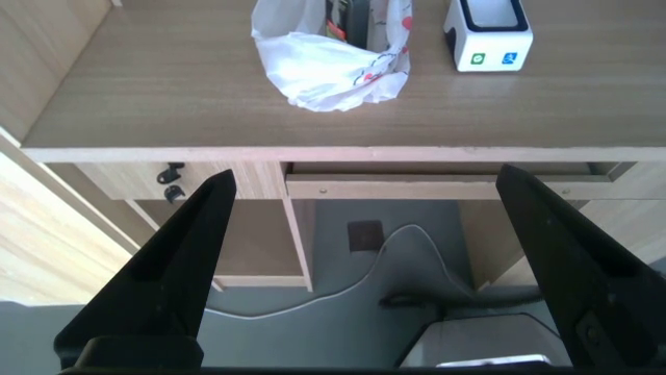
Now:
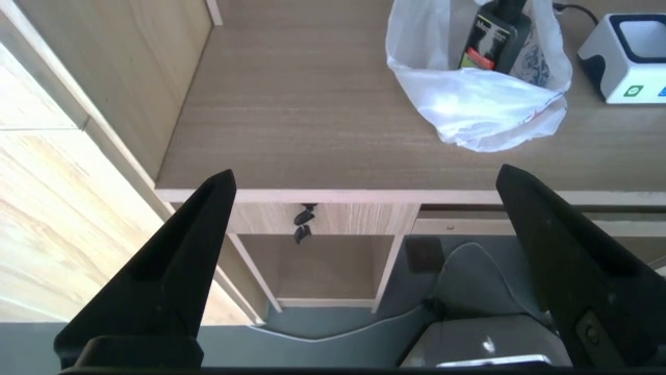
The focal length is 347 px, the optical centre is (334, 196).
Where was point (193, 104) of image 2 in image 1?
[75, 76]
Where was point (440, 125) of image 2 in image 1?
[283, 88]
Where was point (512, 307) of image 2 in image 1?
[445, 285]
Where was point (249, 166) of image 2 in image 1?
[113, 128]
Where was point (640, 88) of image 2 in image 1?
[483, 55]
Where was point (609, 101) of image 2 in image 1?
[460, 69]
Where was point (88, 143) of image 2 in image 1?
out of view
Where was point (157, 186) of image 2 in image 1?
[24, 146]
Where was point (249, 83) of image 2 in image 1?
[133, 58]
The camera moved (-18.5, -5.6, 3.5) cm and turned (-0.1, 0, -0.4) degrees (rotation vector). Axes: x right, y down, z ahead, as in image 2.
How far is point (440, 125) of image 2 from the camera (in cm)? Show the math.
Same point in image 1: (283, 88)
Lens distortion: small
Without the rotation = (283, 88) rotated by (0.1, 0, 0.4) degrees = (284, 87)
Parallax in x = 284 - 440 = -156 px
Pixels from centre = 284 - 334 = -50 px
Depth = (focal length * move right - pixels from centre * move ahead) / parallax = (347 * (-18.5) - (-50) * 3.5) / (-156) = (-6419.5 - (-175)) / (-156) = -6244.5 / (-156) = 40.0 cm
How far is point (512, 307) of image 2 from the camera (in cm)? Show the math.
Same point in image 1: (445, 285)
Lens distortion: small
Without the rotation = (445, 285) rotated by (0.1, 0, 0.4) degrees = (444, 285)
Parallax in x = 444 - 512 = -68 px
Pixels from centre = 444 - 334 = 110 px
Depth = (focal length * move right - pixels from centre * move ahead) / parallax = (347 * (-18.5) - 110 * 3.5) / (-68) = (-6419.5 - 385) / (-68) = -6804.5 / (-68) = 100.1 cm
